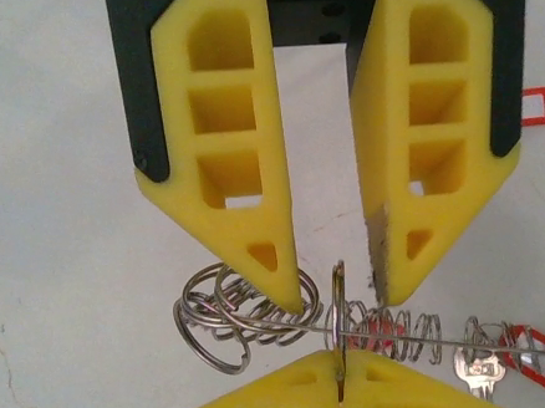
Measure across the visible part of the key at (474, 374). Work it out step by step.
Physical span ≈ 2.1 cm
Edges: (456, 371), (499, 379)
Apparent span = √((499 - 456)² + (379 - 371)²) = 44 px
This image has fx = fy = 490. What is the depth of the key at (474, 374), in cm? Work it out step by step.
Depth = focal length · physical span / apparent span = 490 · 2.1 / 44 = 23.4 cm
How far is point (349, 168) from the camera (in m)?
0.304
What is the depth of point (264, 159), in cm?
8.5
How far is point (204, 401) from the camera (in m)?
0.295
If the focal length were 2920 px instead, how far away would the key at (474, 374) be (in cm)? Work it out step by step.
Depth = focal length · physical span / apparent span = 2920 · 2.1 / 44 = 139.4 cm
